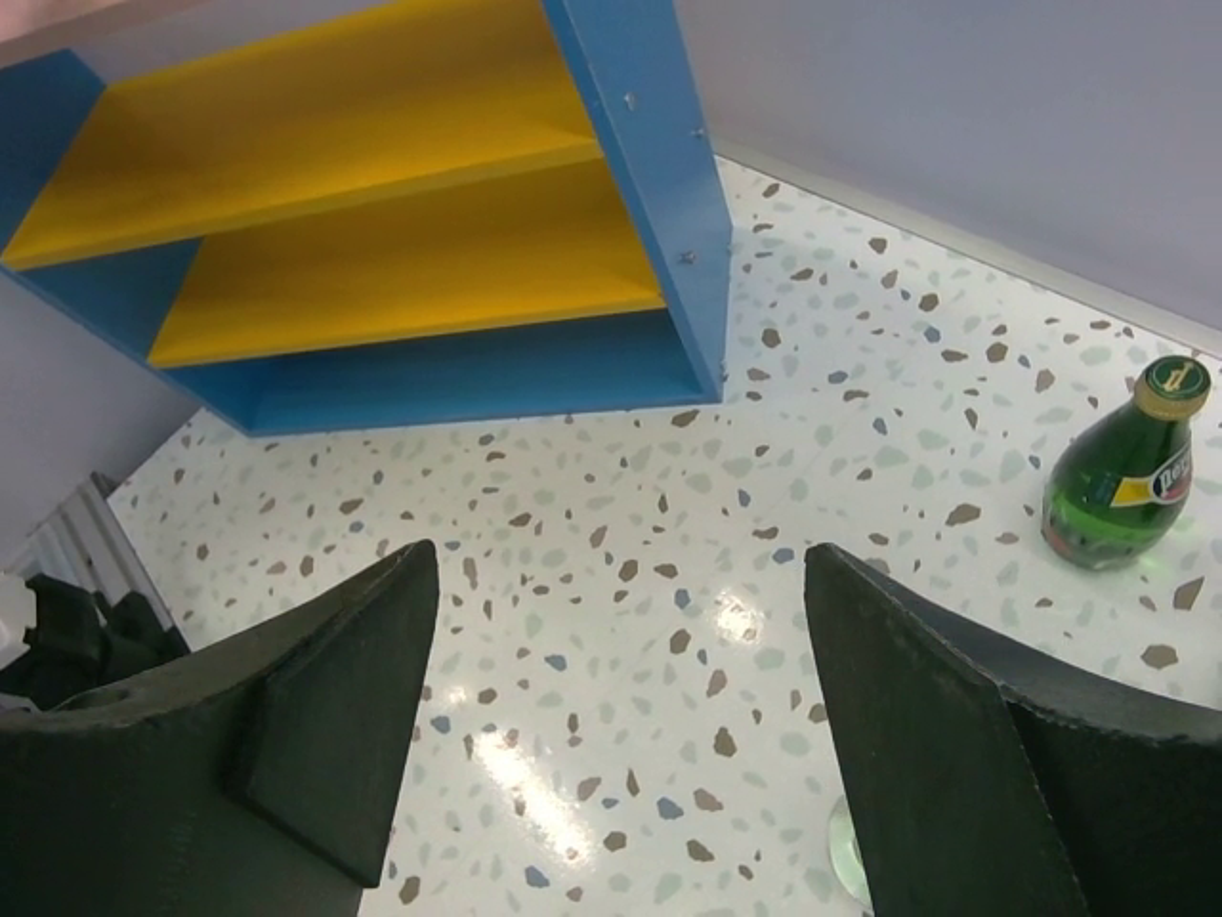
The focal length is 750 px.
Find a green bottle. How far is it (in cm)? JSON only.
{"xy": [1121, 478], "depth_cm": 38.9}
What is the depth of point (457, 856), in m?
0.528
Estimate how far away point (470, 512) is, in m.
0.661
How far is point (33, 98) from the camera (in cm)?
58.9
